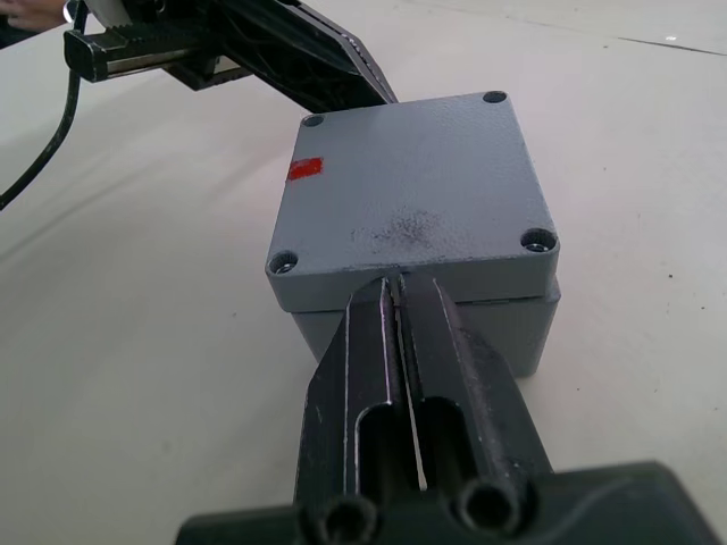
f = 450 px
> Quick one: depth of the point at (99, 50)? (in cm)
11.9 centimetres, roughly.
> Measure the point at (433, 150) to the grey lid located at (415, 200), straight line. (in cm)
Roughly 2.0 centimetres.
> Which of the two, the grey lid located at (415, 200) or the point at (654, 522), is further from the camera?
I'd go with the grey lid located at (415, 200).
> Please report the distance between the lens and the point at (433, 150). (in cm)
Maybe 12.3 centimetres.
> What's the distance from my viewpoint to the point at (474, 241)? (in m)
Estimated at 0.100 metres.
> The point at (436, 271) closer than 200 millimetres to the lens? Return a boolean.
True
